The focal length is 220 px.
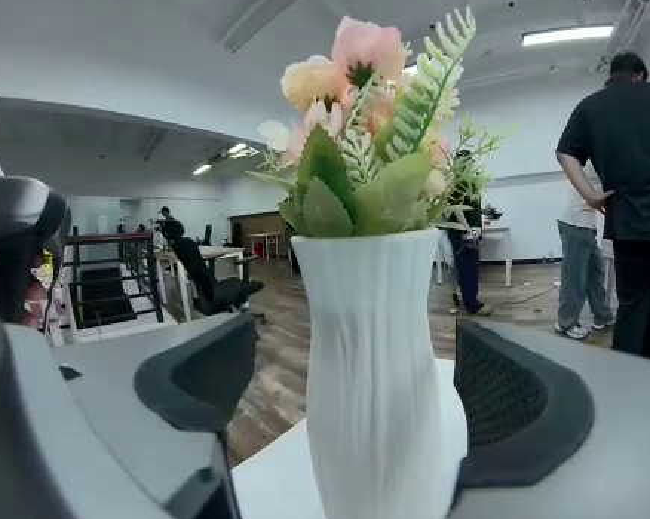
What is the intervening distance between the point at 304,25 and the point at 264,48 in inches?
28.30

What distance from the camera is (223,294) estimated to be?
1.922 metres

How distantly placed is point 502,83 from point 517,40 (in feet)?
3.147

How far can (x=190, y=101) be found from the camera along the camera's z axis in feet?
6.778

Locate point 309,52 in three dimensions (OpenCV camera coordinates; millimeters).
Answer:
(-319, -3062, 2491)

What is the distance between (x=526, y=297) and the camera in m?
1.913

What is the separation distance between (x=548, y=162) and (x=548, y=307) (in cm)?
250.6

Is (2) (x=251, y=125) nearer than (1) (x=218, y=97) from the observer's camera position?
No

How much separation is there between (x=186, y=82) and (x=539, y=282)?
499.6 centimetres

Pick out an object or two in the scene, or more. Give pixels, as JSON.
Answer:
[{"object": "vase", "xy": [376, 387]}]

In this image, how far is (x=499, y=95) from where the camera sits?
2434mm

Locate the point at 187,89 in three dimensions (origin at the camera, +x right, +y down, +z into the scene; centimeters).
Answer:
(-171.4, -191.0, 199.1)

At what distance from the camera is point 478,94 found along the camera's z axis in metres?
2.649

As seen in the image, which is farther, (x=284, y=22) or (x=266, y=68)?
(x=266, y=68)

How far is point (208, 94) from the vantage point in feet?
7.241

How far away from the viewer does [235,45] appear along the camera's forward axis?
2081 millimetres

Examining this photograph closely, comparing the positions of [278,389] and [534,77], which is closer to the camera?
[278,389]

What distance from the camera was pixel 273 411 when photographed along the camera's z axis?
121.5 cm
